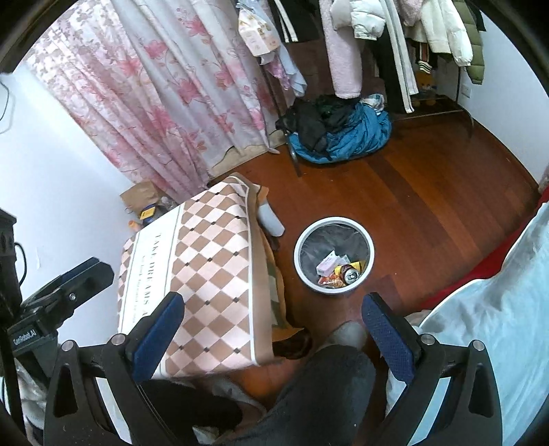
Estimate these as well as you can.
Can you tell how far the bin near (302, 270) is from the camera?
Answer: 0.63 metres, roughly.
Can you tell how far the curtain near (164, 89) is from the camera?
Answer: 0.90 metres, roughly.
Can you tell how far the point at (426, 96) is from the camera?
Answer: 1.02 metres, roughly.
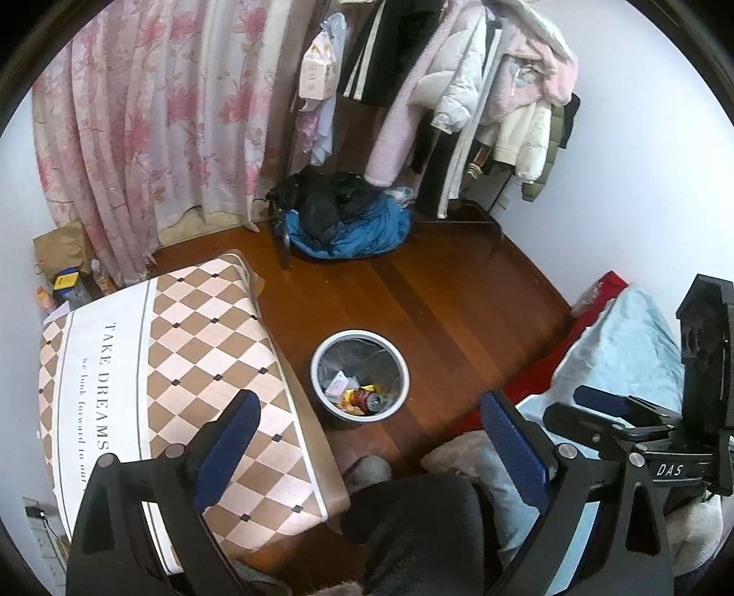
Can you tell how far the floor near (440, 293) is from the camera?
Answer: 1.30 metres, roughly.
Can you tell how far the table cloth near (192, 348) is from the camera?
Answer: 0.43 metres, roughly.
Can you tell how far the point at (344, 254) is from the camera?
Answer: 1.17 metres, roughly.
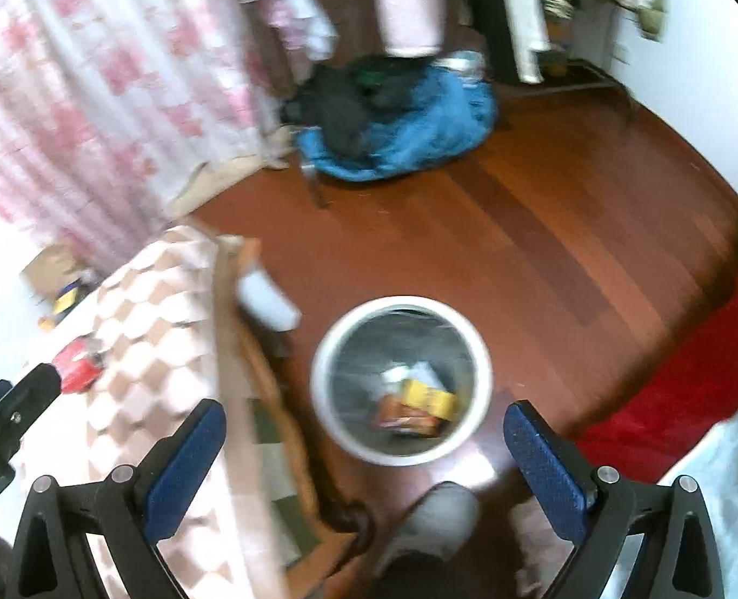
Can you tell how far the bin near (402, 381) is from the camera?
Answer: 0.62 metres, roughly.
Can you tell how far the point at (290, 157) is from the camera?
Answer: 1.13 metres, roughly.
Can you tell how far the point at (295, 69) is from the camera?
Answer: 0.88 metres, roughly.
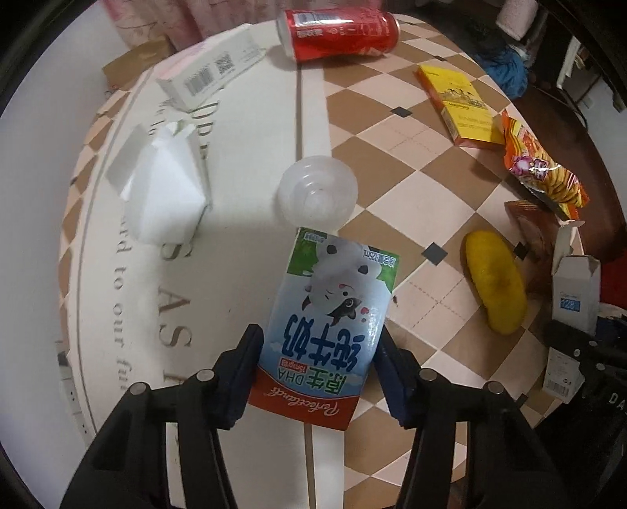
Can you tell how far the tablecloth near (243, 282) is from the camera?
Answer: 0.14 metres, roughly.
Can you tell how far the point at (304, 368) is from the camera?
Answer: 0.09 metres, roughly.
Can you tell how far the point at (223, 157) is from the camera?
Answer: 0.15 metres, roughly.
